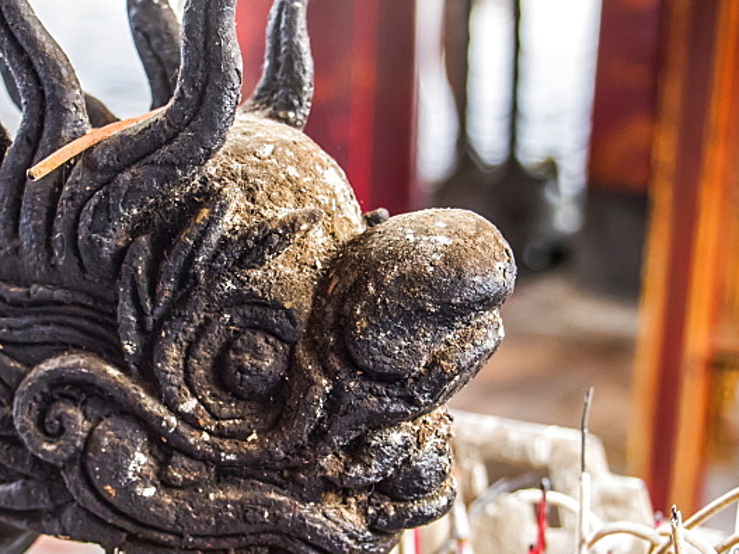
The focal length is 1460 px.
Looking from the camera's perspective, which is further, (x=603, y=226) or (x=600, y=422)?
(x=603, y=226)

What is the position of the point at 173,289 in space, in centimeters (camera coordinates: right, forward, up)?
(-10, 76, -1)

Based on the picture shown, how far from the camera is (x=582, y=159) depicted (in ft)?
17.9

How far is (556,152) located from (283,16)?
4793mm

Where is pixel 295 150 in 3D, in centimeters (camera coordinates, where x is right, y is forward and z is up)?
(-4, 82, 7)

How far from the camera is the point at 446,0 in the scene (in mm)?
4343

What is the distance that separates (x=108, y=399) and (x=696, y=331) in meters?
1.69

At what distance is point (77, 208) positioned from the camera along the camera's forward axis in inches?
30.2

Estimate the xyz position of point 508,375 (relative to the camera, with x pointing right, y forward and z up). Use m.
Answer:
(0.33, 3.43, -0.23)

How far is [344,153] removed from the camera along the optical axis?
2.70m

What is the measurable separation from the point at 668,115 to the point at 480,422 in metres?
1.05

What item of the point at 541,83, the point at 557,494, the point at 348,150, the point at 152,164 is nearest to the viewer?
the point at 152,164

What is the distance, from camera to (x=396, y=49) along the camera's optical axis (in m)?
3.02

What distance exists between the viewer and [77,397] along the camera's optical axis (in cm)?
77

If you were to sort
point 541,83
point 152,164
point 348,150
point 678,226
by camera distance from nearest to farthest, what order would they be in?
point 152,164, point 678,226, point 348,150, point 541,83

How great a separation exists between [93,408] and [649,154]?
10.8 ft

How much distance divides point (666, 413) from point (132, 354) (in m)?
1.74

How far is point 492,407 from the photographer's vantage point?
3.20 meters

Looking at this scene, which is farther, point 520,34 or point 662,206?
point 520,34

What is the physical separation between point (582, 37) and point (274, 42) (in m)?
7.90

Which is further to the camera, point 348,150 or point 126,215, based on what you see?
point 348,150

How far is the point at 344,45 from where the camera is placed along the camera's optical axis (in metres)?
2.54

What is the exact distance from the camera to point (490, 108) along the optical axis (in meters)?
6.30
